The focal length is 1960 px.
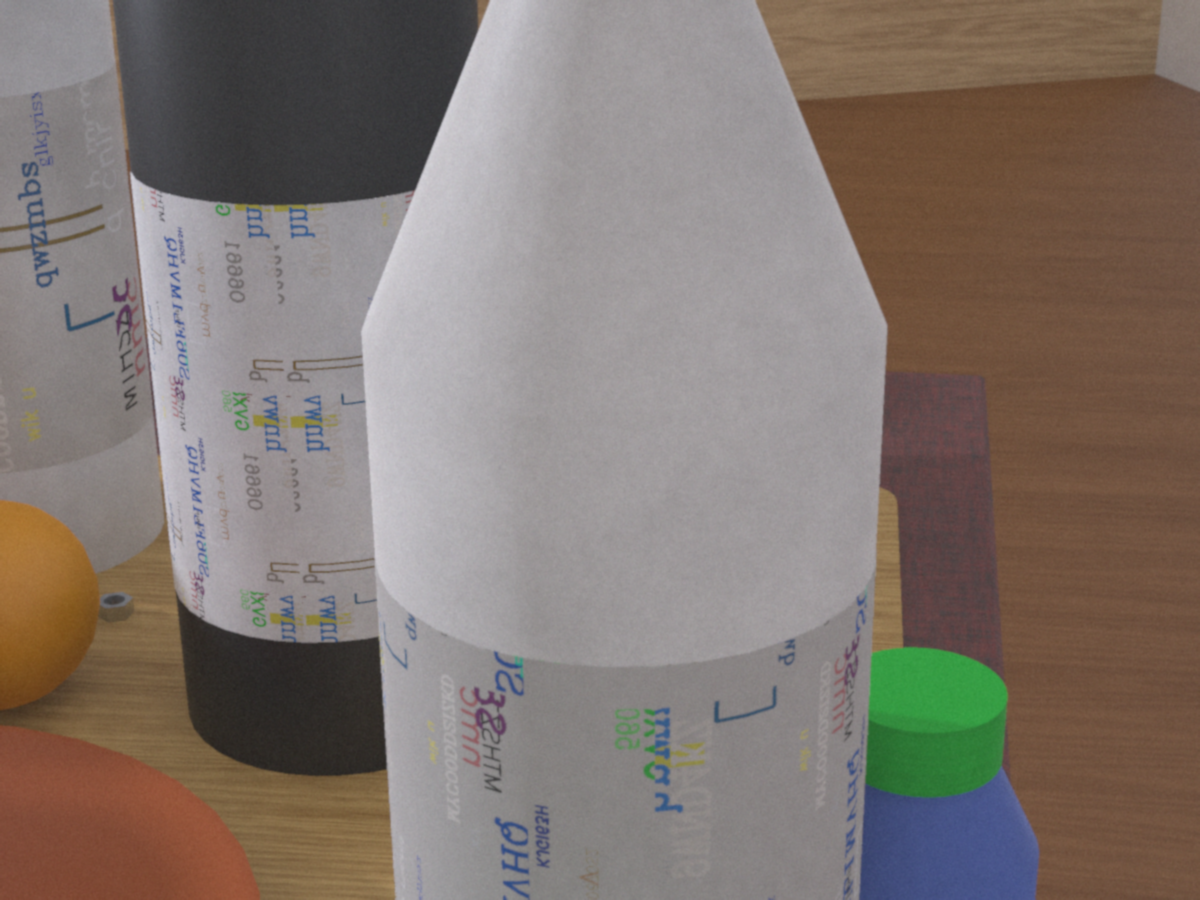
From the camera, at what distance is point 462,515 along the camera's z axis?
0.264 meters

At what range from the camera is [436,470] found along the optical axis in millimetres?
265

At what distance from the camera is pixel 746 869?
282mm

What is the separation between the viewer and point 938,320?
2.986 metres

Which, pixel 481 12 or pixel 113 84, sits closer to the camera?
pixel 113 84

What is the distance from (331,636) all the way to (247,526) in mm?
36

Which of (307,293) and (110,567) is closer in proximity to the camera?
(307,293)

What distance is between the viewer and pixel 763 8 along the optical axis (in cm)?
423.0

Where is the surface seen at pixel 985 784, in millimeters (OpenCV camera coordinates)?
(68, 59, 346)

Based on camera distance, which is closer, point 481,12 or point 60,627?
point 60,627

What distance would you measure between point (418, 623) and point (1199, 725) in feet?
5.736

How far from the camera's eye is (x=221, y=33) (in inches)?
17.36

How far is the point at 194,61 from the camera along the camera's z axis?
0.446m

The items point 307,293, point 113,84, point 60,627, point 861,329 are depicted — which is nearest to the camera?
point 861,329

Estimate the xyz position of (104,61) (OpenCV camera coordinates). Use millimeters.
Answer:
(-149, -117, 589)

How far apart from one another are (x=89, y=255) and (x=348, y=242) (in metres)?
0.164

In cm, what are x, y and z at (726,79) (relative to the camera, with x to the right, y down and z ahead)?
(1.6, -4.8, 25.5)

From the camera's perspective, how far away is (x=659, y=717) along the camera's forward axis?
268 mm

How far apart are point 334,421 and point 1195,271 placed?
9.576 ft

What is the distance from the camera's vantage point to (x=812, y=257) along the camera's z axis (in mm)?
262

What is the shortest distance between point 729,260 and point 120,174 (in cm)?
39.3

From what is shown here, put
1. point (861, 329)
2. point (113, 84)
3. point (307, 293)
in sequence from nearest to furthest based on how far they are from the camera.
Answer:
point (861, 329) < point (307, 293) < point (113, 84)

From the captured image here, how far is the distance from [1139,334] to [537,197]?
9.155ft
